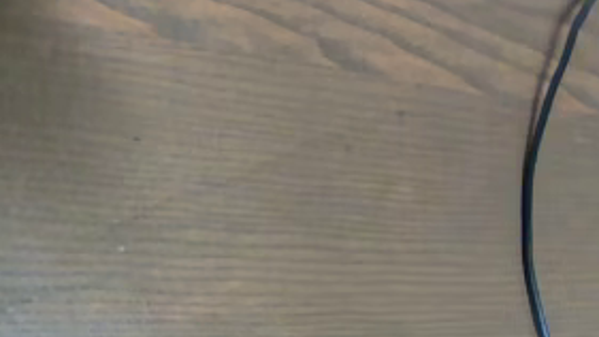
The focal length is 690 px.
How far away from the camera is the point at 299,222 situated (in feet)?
0.97

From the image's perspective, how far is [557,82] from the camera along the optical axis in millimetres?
412

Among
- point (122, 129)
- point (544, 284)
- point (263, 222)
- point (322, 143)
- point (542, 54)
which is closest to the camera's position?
point (122, 129)

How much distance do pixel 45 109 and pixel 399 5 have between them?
0.18m

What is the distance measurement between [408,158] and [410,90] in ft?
0.11

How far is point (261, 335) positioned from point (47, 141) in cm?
11.4

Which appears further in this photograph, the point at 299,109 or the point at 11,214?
the point at 299,109

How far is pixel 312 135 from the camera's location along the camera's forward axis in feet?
1.01

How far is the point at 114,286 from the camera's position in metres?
0.25

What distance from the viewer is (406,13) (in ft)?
1.16

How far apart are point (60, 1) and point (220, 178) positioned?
0.09 meters

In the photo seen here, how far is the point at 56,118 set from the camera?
0.24 metres

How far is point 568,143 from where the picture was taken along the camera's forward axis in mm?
413

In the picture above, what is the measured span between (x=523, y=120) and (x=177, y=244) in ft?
0.71

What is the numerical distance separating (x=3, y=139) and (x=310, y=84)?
136 mm

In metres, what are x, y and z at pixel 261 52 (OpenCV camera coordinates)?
(-0.017, -0.049, 0.299)

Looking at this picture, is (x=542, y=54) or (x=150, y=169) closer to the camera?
(x=150, y=169)

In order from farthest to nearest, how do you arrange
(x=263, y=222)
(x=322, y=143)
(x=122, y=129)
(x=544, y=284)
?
(x=544, y=284) > (x=322, y=143) > (x=263, y=222) > (x=122, y=129)

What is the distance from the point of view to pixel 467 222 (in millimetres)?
357

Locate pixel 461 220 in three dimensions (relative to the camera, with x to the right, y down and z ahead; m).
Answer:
(0.080, 0.027, 0.354)

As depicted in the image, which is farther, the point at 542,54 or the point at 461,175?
the point at 542,54

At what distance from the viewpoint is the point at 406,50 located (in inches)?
13.73

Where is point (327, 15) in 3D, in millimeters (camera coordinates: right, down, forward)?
(12, -68, 323)
